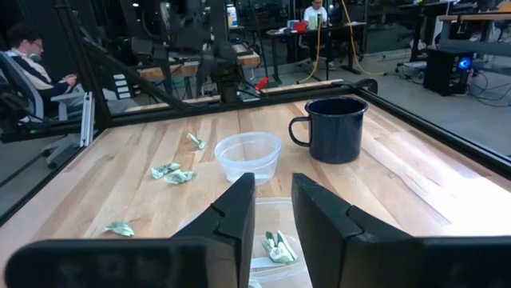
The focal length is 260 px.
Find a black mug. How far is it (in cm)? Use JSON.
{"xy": [329, 152], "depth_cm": 43.2}
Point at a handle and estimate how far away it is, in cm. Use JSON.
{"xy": [300, 119], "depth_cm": 45.5}
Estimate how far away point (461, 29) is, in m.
3.053
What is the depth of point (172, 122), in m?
0.726
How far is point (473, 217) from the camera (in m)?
0.301
